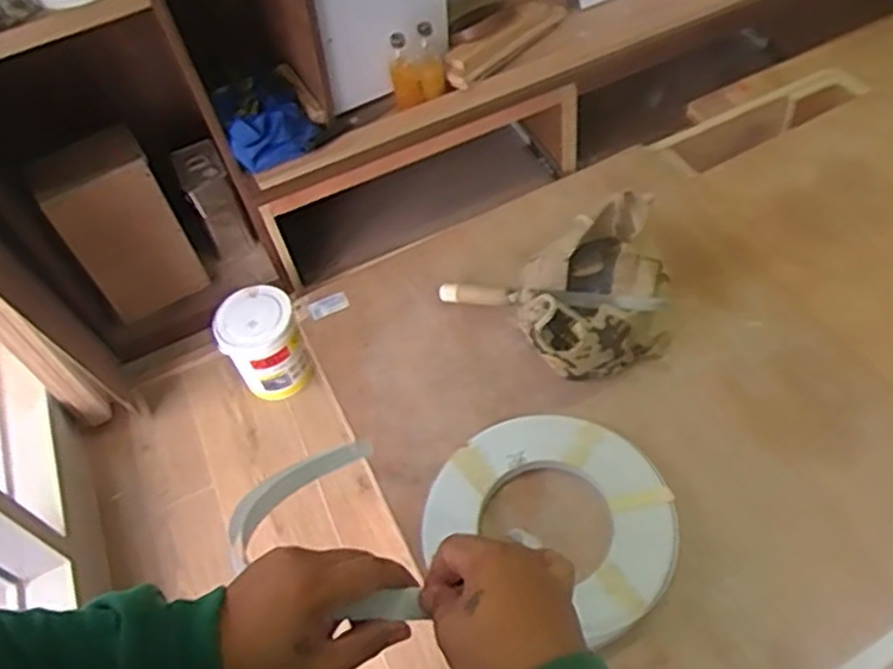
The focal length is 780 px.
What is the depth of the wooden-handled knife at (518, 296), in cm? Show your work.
Opposite edges: (437, 292), (661, 308)
Real size across the line of sight ≈ 29.0 cm
Size in pixels = √((661 - 437)² + (308 - 292)²) = 225 px
Distance = focal length · real size / size in pixels = 780 · 29.0 / 225 = 100.5 cm
